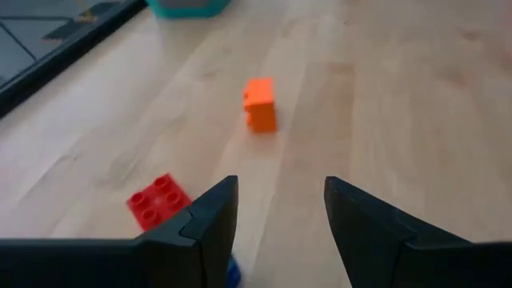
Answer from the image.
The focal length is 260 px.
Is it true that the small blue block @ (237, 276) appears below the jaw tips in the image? Yes.
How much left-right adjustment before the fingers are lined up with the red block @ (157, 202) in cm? My estimate is 7.1 cm to the left.
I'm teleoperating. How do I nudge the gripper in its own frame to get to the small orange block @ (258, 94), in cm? Move 1.0 cm to the left, 2.5 cm up and 10.5 cm forward.
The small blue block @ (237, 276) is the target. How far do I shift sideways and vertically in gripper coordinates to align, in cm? In the gripper's own frame, pointing the fingers straight at the small blue block @ (237, 276) calls for a shift of 2.1 cm to the left and 5.5 cm down.
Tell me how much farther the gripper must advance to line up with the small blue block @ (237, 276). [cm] Estimated 0.8 cm.
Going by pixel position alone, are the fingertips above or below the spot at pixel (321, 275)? The fingertips appear above the spot at pixel (321, 275) in the camera image.
